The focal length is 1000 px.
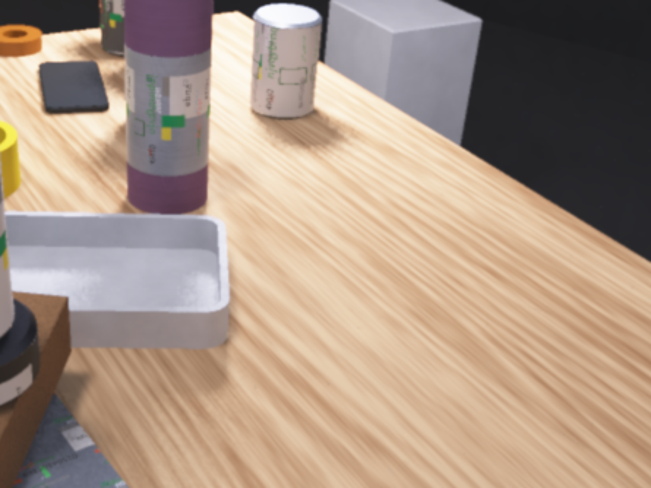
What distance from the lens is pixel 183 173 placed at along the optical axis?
888mm

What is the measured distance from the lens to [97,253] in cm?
83.0

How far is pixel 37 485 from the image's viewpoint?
0.563 meters

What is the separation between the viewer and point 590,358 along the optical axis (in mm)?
768

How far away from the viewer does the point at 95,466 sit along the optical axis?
58.2cm

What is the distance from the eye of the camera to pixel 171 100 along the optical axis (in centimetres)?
84.9

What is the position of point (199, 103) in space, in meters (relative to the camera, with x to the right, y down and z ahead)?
(-0.110, -0.123, 0.866)

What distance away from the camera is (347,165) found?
3.372 feet

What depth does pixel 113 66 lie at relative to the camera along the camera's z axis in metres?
1.221

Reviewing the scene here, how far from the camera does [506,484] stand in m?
0.638
